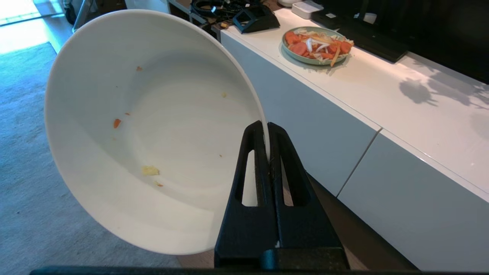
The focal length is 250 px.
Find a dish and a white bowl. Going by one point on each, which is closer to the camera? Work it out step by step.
Dish: pixel (313, 44), depth: about 65.1 cm
White bowl: pixel (189, 98), depth: about 16.6 cm
Comparison: 16.6 < 65.1
Closer to the camera: white bowl
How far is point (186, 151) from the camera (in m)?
0.181
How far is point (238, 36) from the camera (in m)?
0.774
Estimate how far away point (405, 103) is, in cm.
58.3
